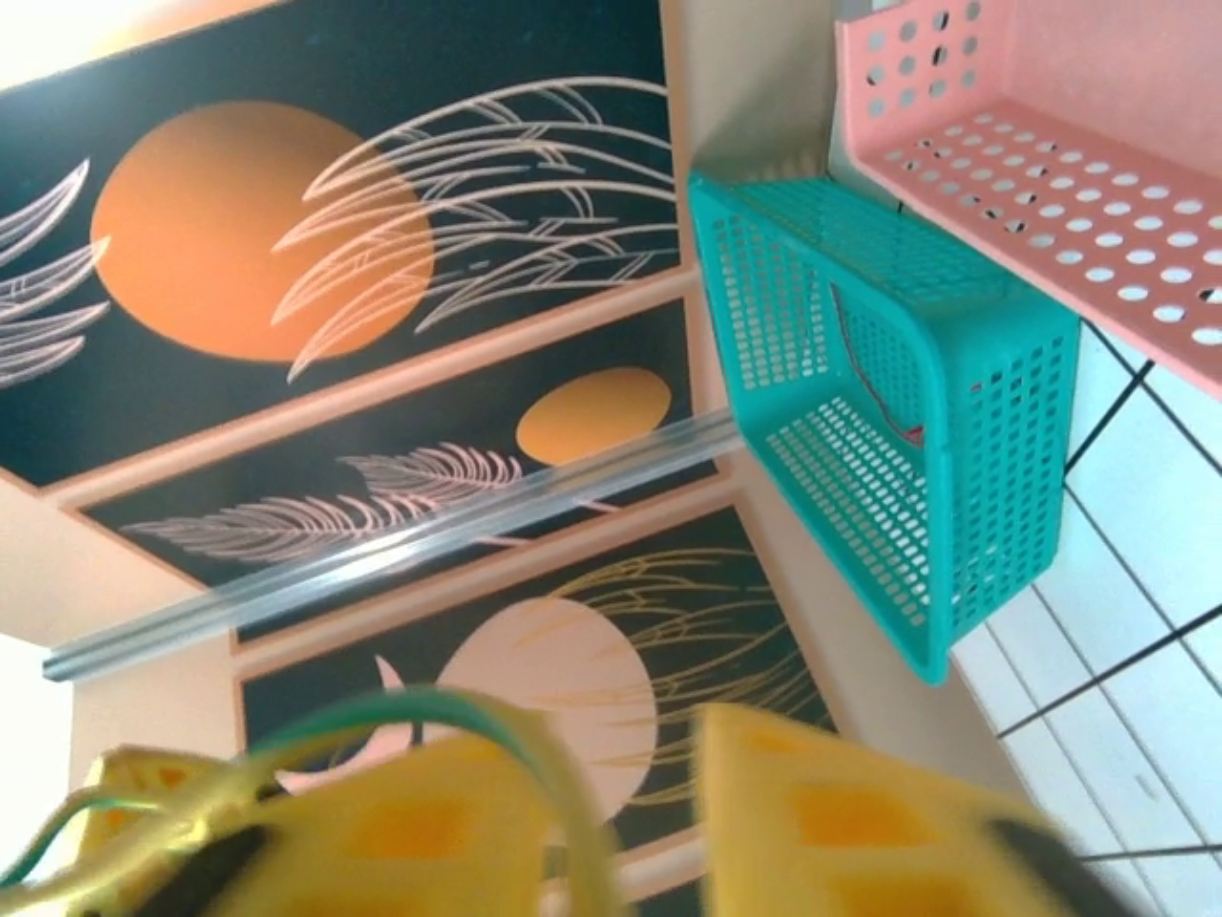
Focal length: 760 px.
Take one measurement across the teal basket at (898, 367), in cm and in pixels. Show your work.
Real size ≈ 31.7 cm
Edges: (764, 183), (1048, 565)
Apparent size = sqrt((1048 - 764)^2 + (565 - 183)^2) = 476 px
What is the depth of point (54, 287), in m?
0.51
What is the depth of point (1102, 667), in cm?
46.4
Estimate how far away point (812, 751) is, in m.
0.08
